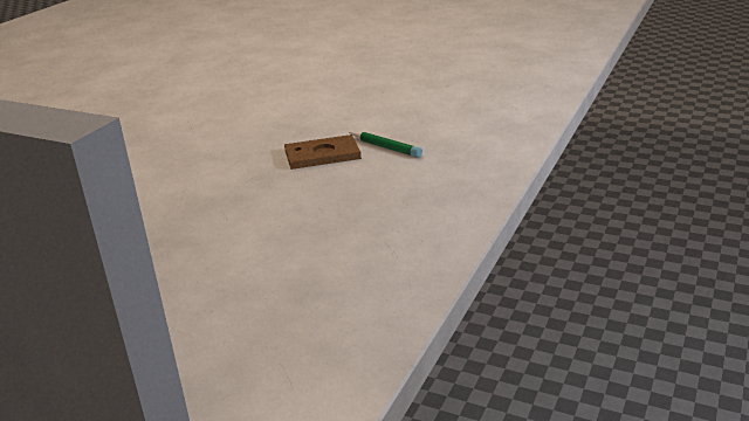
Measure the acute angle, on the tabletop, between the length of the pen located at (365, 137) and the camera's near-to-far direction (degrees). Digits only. 48
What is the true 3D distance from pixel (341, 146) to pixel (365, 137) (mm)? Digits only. 36
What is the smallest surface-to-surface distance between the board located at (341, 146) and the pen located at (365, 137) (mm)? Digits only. 5
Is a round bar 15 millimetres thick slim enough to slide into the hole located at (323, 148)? yes
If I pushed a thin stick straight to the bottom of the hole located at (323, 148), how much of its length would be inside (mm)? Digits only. 5
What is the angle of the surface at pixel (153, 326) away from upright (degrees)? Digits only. 0
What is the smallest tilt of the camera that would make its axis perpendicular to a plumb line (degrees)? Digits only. 29
